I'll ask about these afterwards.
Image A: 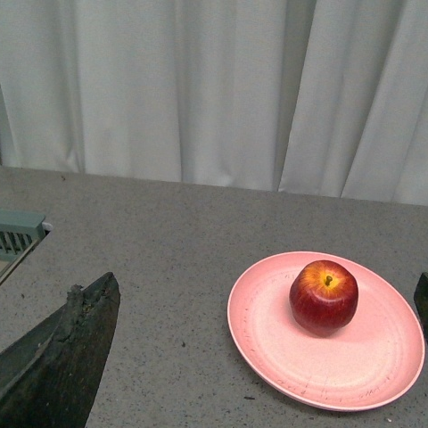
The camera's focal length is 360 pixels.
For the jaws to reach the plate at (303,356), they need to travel 2.8 inches right, 10.5 inches down and 7.5 inches forward.
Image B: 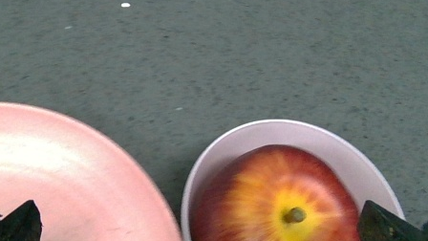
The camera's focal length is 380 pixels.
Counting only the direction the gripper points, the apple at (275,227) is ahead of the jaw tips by 1.9 inches.
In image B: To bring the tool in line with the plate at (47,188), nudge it left.
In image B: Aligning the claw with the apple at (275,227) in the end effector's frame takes 1.6 inches right and 1.9 inches down.
